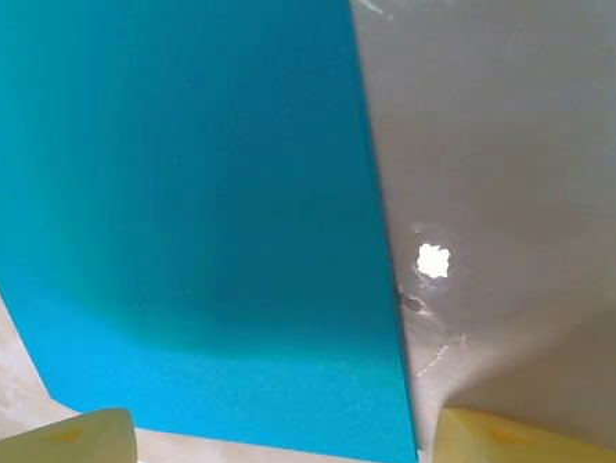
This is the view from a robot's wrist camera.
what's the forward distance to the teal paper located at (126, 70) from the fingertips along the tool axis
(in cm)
about 2.0 cm
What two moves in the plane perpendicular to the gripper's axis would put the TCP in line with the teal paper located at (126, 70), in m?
0.025 m left, then 0.057 m up
